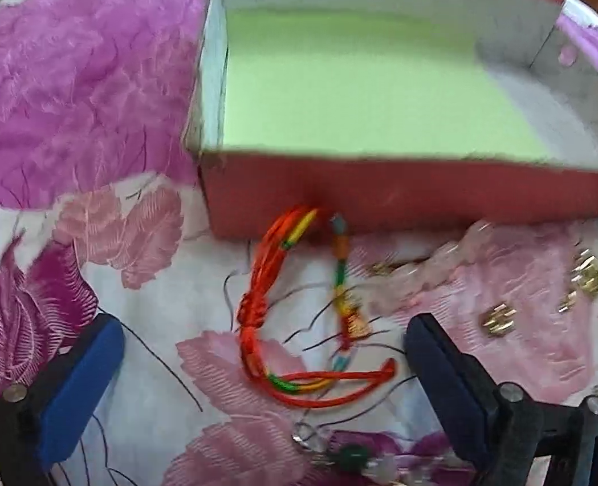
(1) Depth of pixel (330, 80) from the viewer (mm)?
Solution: 172 mm
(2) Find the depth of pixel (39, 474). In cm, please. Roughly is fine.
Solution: 4 cm
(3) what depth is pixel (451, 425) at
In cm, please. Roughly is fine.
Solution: 8 cm
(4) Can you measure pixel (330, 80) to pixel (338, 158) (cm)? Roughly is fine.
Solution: 10 cm
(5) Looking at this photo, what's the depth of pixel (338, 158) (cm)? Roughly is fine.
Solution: 9 cm
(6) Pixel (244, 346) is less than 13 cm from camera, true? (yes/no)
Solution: Yes
